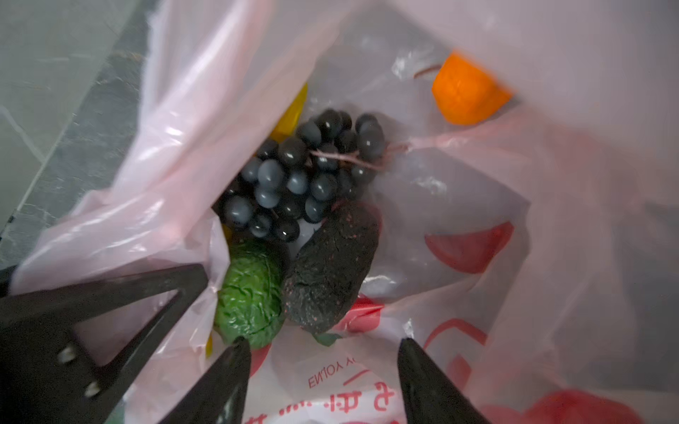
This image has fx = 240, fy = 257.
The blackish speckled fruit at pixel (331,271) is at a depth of 147 millimeters.
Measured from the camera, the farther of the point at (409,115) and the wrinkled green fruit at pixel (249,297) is the point at (409,115).
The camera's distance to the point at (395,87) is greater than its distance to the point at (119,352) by 83 millimeters.
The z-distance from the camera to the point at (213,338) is 158 millimeters.
